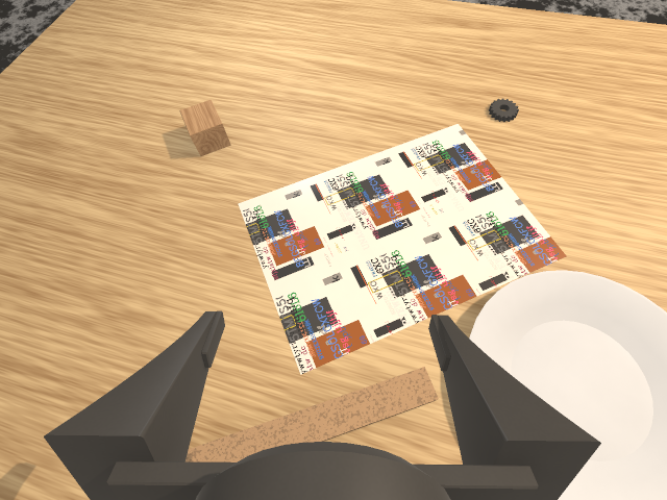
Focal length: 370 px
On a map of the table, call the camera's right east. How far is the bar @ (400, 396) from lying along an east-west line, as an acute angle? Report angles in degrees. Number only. 18
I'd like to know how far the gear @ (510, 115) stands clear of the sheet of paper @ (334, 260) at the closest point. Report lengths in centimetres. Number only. 4
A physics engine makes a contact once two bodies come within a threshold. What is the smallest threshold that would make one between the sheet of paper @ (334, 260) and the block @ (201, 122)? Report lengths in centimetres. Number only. 9
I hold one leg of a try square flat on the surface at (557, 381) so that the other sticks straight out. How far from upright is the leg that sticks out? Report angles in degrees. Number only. 0
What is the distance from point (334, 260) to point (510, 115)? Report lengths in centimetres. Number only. 30
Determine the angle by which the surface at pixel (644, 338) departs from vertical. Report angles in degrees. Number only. 64
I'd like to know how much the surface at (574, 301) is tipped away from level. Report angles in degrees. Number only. 26
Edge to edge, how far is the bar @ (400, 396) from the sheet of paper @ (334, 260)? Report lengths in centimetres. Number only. 3
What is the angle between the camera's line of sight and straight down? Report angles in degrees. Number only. 28
